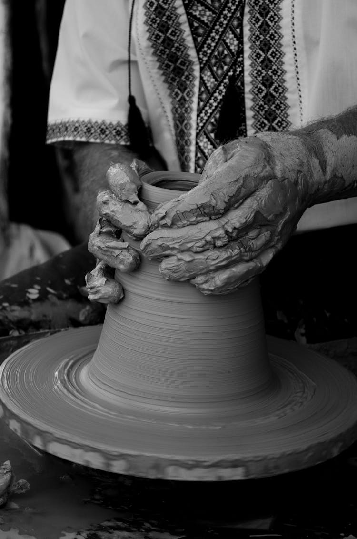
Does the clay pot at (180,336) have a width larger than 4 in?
Yes

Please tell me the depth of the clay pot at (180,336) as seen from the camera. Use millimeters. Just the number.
1030

